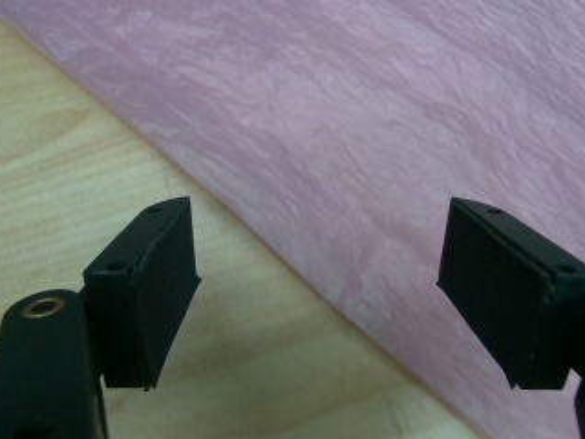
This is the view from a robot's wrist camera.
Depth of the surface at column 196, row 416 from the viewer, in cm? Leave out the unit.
10

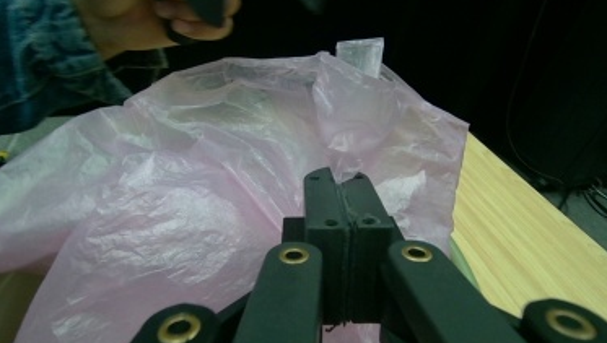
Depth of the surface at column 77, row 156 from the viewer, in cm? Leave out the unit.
20

